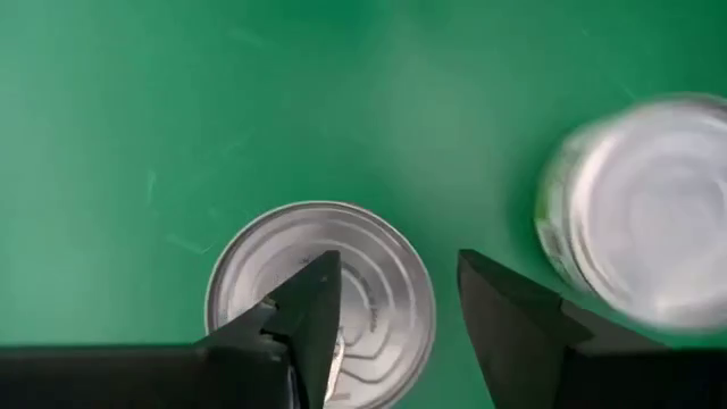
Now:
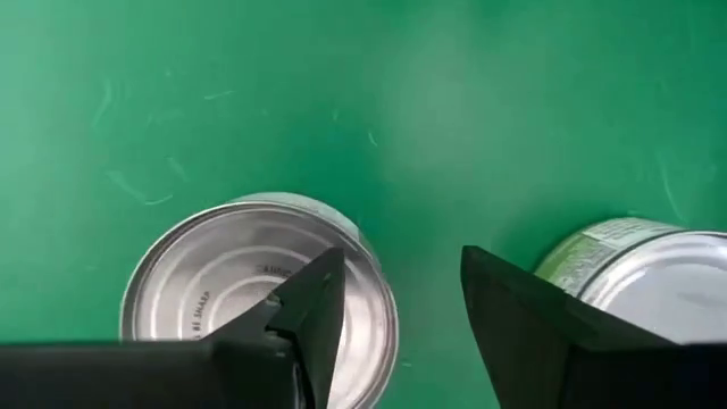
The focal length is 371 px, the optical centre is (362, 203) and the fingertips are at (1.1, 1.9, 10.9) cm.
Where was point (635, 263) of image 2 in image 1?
[597, 162]
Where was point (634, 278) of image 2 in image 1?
[602, 181]
